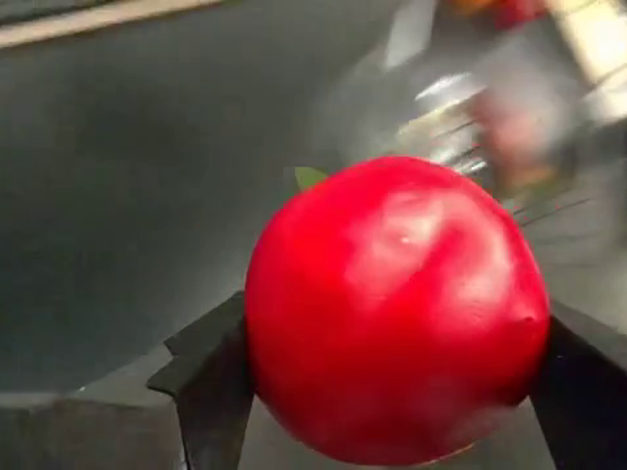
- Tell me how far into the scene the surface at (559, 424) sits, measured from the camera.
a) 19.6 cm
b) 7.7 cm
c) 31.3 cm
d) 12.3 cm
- b
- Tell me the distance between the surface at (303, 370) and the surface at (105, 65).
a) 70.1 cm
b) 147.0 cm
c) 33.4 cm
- c
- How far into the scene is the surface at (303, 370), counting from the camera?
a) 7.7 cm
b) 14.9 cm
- a
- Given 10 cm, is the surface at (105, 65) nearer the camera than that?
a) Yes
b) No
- b
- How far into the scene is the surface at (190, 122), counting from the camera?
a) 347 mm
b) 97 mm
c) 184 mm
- a
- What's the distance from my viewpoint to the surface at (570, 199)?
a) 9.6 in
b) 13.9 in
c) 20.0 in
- c
